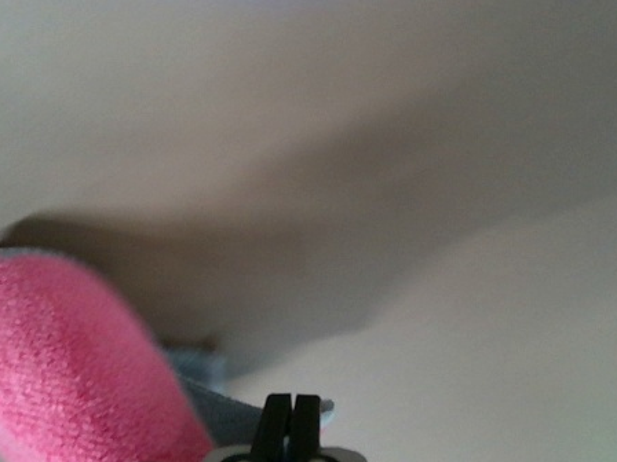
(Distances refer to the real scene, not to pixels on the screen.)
The Euclidean distance from pixel (208, 85) to pixel (404, 282) measures 0.113 m.
The actual distance between pixel (229, 370) and pixel (236, 15) is close to 0.156 m.
From the viewpoint of this photo, pixel (110, 103) is 0.171 m away.
The distance of pixel (73, 216) from pixel (597, 392) is about 0.276 m.
